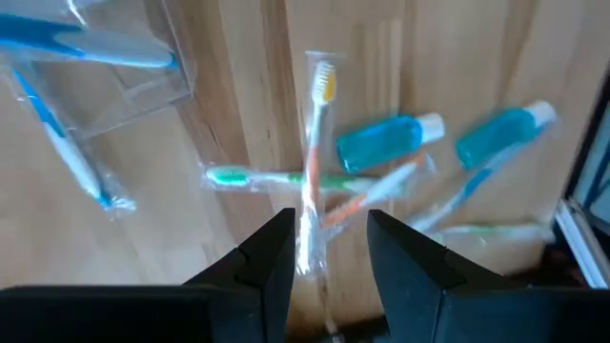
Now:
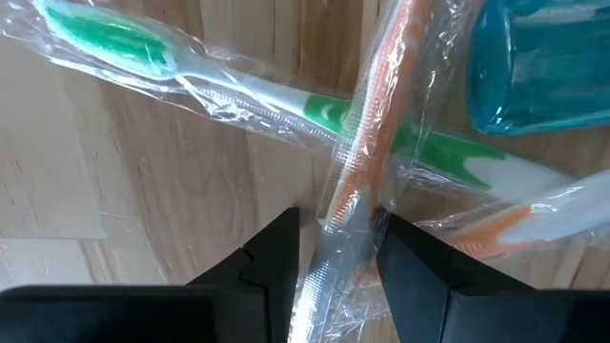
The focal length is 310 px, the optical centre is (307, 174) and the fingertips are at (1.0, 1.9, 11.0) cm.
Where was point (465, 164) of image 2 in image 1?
[343, 185]
